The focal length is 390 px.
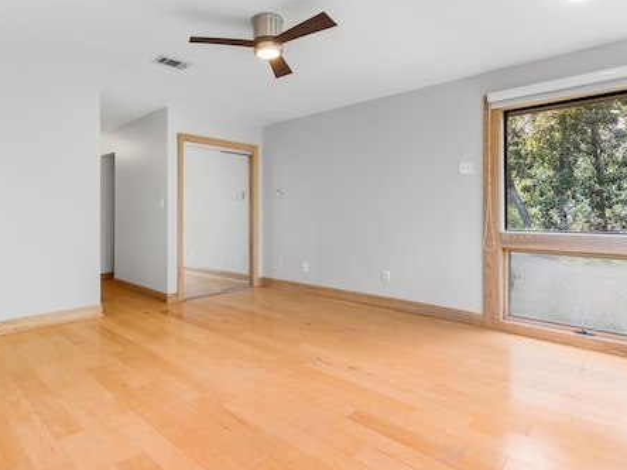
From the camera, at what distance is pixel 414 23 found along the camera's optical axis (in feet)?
9.19

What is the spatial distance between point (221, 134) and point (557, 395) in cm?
448

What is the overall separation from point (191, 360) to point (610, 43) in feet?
13.4

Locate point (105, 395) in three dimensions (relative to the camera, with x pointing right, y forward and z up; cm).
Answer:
(-127, 232, -97)

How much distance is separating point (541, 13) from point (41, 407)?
3.99 m

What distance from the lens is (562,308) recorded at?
3725 mm

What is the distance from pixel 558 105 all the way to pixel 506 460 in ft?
9.94

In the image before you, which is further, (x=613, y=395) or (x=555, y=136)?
(x=555, y=136)

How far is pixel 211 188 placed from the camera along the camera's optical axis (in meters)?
6.03

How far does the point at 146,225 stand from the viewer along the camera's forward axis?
16.4ft

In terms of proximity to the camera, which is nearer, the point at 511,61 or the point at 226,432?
the point at 226,432

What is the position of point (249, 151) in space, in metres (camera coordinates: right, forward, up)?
(-0.96, 5.67, 1.23)

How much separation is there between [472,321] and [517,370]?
1085 mm

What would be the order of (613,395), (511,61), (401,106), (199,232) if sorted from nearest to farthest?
(613,395) < (511,61) < (401,106) < (199,232)

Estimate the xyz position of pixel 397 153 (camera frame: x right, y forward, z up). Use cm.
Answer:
(92, 450, 93)

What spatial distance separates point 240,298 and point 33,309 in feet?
7.51

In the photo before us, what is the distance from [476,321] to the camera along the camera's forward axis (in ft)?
13.3

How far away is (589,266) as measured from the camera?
359 centimetres

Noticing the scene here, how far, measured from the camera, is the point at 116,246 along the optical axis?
5.66 meters

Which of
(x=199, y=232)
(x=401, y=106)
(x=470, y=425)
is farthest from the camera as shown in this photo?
(x=199, y=232)

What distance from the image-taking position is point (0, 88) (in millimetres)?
3231

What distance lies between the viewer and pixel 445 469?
182cm

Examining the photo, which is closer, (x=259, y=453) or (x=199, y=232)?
(x=259, y=453)
